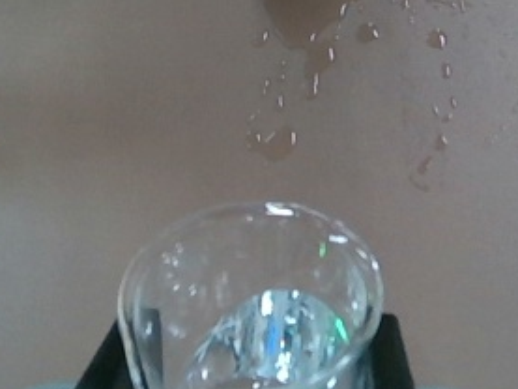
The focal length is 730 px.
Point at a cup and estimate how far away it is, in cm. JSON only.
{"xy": [253, 305], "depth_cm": 16.4}
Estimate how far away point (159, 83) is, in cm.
44.7
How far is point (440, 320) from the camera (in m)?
0.341
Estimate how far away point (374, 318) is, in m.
0.146
